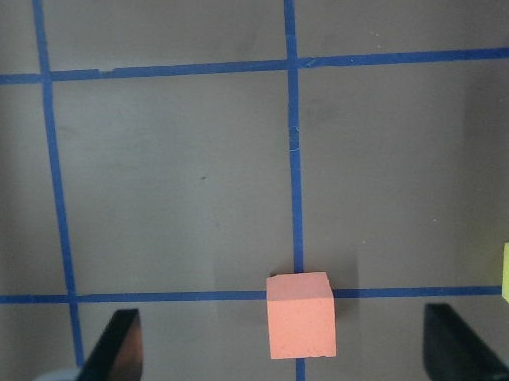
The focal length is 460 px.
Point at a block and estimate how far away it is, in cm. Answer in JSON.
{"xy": [301, 326], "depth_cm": 43.1}
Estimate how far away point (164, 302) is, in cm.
50.0
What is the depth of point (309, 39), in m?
0.45
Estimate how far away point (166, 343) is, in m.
0.51
